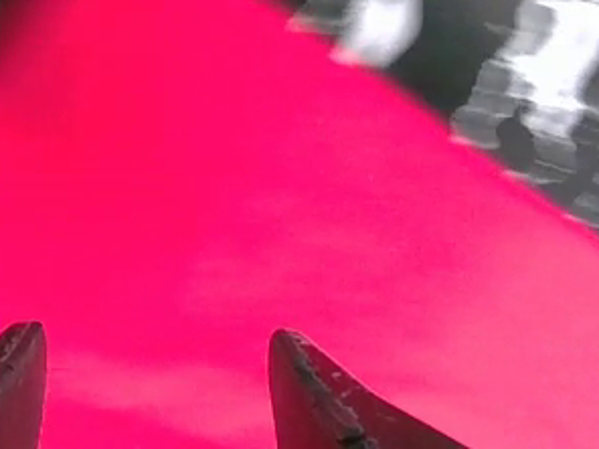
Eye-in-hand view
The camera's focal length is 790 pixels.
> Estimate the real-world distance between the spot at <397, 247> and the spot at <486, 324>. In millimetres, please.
45 millimetres
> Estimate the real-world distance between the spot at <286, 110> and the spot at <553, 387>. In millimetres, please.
134 millimetres
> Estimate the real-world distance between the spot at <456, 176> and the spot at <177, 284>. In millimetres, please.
80 millimetres
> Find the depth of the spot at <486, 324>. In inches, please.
9.6 inches
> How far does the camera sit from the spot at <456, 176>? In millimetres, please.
219 millimetres
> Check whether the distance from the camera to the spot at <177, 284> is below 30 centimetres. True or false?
True
